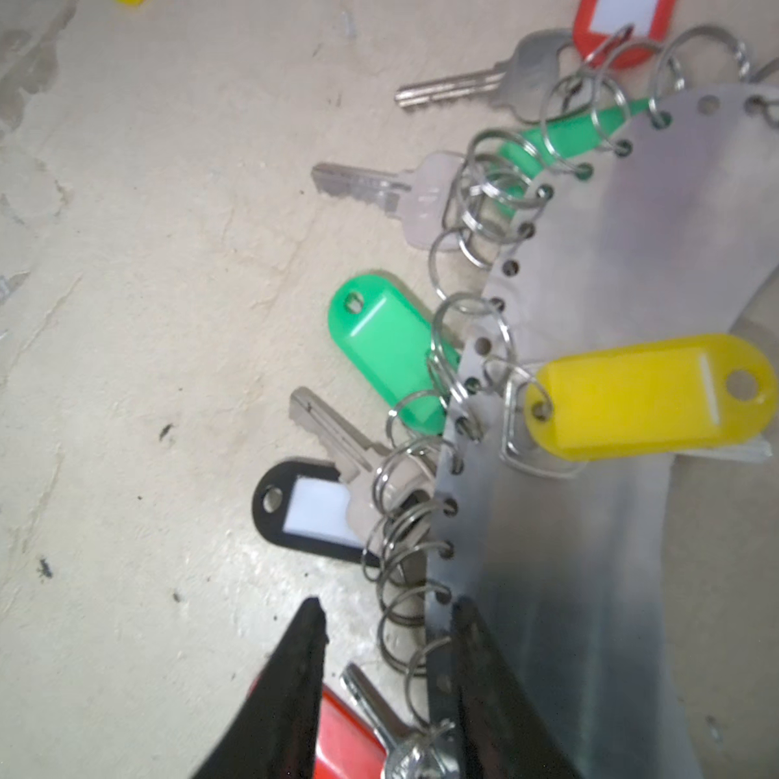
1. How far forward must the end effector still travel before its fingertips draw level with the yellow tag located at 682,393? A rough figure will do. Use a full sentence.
Along the gripper's pointing direction, the yellow tag located at 682,393 lies ahead of the fingertips by 0.02 m.
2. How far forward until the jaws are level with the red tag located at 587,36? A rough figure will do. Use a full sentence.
The approach-axis offset between the TCP and the red tag located at 587,36 is 0.08 m.
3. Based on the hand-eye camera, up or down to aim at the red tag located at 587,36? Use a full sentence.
Pointing the TCP at the red tag located at 587,36 means moving it in the image up.
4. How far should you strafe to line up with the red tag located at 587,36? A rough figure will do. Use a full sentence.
The left/right gap between the gripper fingers and the red tag located at 587,36 measures 0.05 m right.
